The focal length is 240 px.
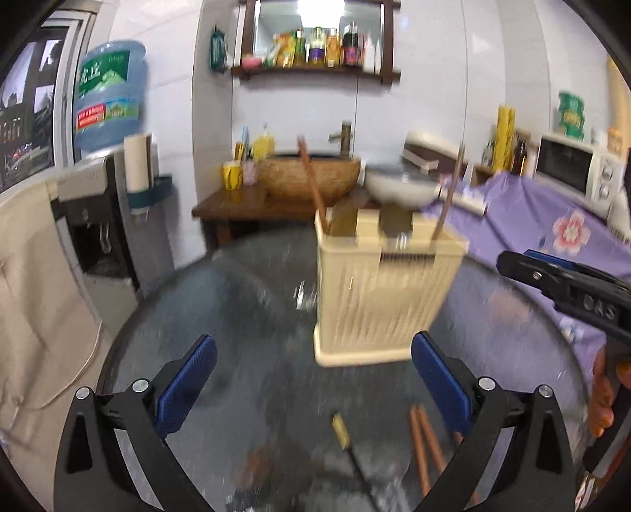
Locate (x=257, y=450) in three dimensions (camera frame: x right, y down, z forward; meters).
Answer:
(-0.053, 0.173, 0.171)

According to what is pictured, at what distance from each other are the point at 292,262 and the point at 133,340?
12.51 inches

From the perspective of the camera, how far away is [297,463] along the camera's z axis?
0.16 metres

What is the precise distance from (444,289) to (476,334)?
6.52 inches

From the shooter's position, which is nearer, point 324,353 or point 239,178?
point 324,353

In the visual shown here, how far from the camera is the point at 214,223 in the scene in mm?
919

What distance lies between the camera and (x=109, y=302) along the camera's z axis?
0.68 metres

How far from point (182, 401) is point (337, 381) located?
0.21 meters

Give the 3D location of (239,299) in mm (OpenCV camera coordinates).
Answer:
(-116, 54, 361)

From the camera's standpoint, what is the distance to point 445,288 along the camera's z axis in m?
0.22

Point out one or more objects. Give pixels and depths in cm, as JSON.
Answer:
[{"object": "holder", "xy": [379, 299], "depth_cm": 21.8}]

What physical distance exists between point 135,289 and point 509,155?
171.0cm

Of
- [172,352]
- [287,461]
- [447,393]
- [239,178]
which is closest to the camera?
[447,393]

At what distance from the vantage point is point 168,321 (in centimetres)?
30.3

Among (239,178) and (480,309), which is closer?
(480,309)

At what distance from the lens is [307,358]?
273 mm

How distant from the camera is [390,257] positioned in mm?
192

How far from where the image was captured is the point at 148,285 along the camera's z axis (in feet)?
2.41
